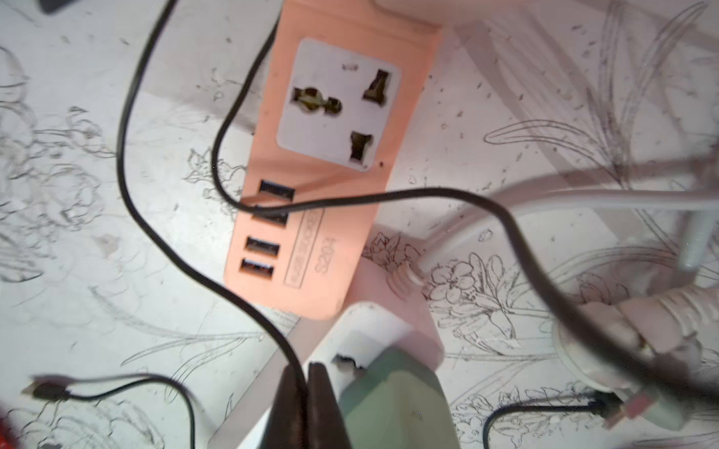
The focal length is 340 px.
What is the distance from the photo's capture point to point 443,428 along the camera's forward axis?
130 mm

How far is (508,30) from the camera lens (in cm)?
13.6

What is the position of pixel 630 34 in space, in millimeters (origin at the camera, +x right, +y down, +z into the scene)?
(100, -68, 143)

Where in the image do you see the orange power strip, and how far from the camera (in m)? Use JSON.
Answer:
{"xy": [287, 296], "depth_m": 0.137}

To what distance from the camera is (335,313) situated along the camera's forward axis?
142 mm

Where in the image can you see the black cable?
[121, 138]

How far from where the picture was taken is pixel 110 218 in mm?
146

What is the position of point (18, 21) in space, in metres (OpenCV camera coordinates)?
(-0.135, -0.075, 0.109)

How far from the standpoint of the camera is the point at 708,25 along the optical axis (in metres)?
0.145

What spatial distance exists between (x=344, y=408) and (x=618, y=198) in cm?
14.0

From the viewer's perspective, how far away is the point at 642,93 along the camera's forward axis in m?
0.153

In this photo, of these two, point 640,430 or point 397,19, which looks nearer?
point 397,19

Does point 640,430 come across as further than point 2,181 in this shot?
Yes

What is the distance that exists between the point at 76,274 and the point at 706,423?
34.7 cm

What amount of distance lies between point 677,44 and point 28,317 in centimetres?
31.6

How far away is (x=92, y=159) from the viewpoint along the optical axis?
13.5cm

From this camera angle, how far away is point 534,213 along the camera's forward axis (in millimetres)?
169

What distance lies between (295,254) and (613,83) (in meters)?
0.139

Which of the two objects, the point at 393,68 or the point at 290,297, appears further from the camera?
the point at 290,297
